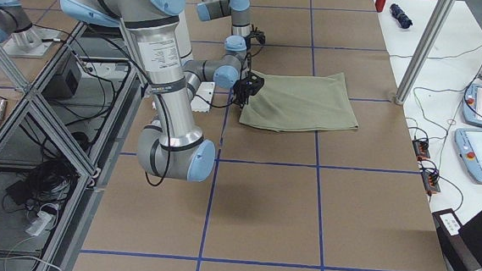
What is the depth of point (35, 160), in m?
2.103
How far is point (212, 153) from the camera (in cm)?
87.3
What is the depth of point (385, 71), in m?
1.575
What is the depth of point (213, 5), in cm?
130.8
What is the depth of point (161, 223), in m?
1.095
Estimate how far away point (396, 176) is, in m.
1.207
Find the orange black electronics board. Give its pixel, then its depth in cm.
(430, 177), 128.0 cm
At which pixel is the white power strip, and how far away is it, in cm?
(42, 218), 184.6 cm
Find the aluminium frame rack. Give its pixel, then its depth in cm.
(50, 165), 206.0 cm
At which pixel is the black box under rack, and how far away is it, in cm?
(63, 85), 240.4 cm
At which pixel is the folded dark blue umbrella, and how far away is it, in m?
(396, 12), 2.034 m
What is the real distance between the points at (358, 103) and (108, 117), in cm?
186.3
